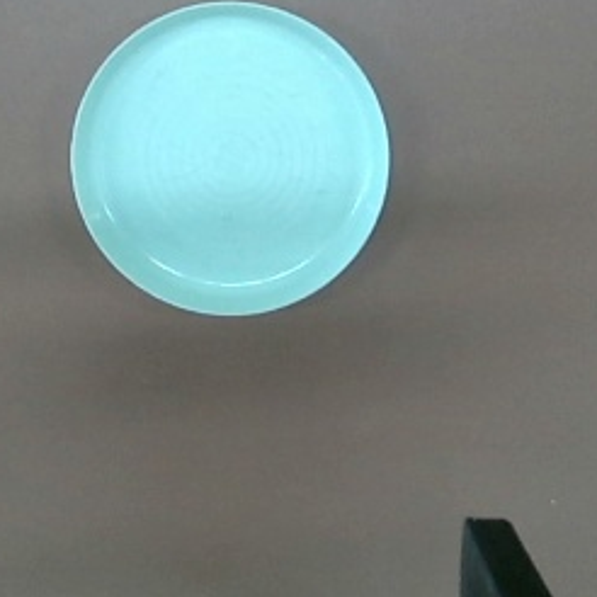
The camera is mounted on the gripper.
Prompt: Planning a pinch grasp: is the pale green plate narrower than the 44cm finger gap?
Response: yes

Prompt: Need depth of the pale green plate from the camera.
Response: Close to 56.1cm.

